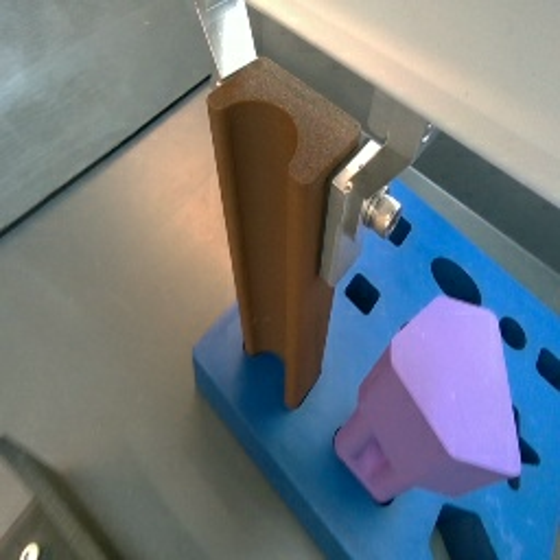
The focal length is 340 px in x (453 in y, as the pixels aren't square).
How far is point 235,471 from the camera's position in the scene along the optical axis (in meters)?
0.25

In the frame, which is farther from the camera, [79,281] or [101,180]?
[101,180]

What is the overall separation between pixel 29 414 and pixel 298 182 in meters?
0.25

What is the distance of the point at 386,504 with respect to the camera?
7.99 inches

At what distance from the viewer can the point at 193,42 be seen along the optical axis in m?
0.42

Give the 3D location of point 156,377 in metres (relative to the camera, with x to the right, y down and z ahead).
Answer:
(-0.092, 0.058, 0.268)

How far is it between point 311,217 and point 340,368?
0.15 metres

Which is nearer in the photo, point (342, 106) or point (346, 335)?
point (346, 335)

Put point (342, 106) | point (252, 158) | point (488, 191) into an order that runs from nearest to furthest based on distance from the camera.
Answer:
point (252, 158) < point (488, 191) < point (342, 106)

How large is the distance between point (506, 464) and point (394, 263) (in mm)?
176

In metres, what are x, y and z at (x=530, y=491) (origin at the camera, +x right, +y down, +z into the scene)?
(0.166, 0.103, 0.219)

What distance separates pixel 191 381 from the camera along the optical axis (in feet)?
0.89

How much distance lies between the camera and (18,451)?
175 millimetres

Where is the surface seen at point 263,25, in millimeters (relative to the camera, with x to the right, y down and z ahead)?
(-13, -259, 459)

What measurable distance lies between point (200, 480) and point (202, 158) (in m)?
0.25

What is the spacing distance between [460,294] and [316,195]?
0.826 feet

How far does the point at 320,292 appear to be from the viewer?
0.15 meters

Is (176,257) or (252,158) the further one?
(176,257)

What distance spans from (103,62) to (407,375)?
1.222ft

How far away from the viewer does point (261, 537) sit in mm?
232

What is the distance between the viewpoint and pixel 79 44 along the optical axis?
336mm

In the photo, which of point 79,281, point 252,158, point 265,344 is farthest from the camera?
point 79,281

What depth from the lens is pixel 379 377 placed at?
0.14 m
